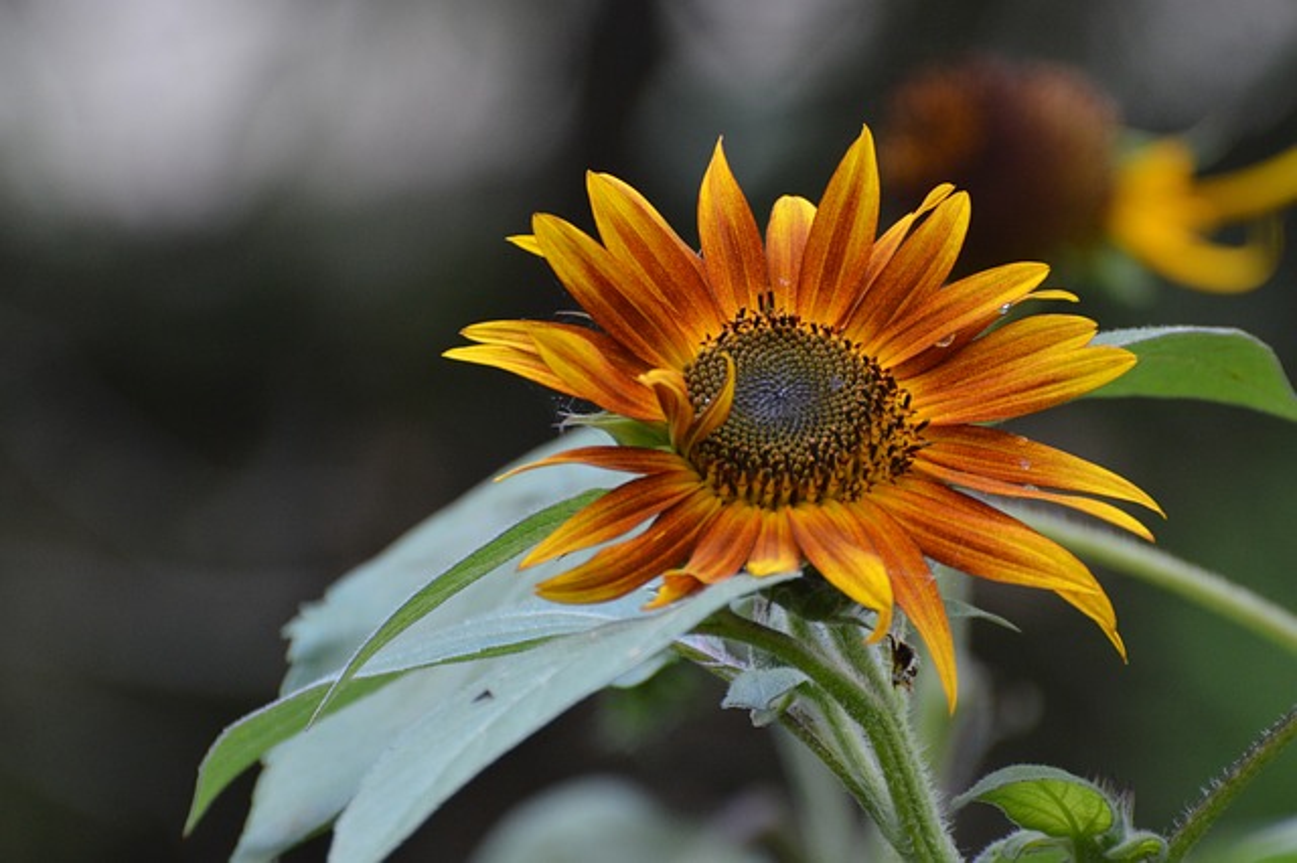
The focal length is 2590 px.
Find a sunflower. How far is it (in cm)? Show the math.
Pixel: (811, 402)
Edge pixels: (471, 329), (1152, 505)
Apparent size = √((1152 − 471)² + (505 − 329)²) = 703 px
True size ≈ 12.1 cm
Distance = focal length × true size ÷ apparent size = 2590 × 12.1 ÷ 703 = 44.6 cm
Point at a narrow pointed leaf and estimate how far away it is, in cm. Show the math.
Pixel: (461, 580)
Edge pixels: (317, 712), (600, 491)
Apparent size = √((600 − 317)² + (712 − 491)²) = 359 px
True size ≈ 5.7 cm
Distance = focal length × true size ÷ apparent size = 2590 × 5.7 ÷ 359 = 41.1 cm
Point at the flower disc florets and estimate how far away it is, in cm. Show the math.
Pixel: (799, 414)
Edge pixels: (685, 371), (912, 456)
Apparent size = √((912 − 685)² + (456 − 371)²) = 242 px
True size ≈ 4.2 cm
Distance = focal length × true size ÷ apparent size = 2590 × 4.2 ÷ 242 = 45.0 cm
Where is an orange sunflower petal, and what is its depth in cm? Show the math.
Pixel: (1026, 462)
Edge pixels: (925, 436), (1160, 507)
Apparent size = √((1160 − 925)² + (507 − 436)²) = 245 px
True size ≈ 4.1 cm
Distance = focal length × true size ÷ apparent size = 2590 × 4.1 ÷ 245 = 43.3 cm
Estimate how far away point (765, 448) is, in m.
0.444
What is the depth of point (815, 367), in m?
0.464
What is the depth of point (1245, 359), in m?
0.488
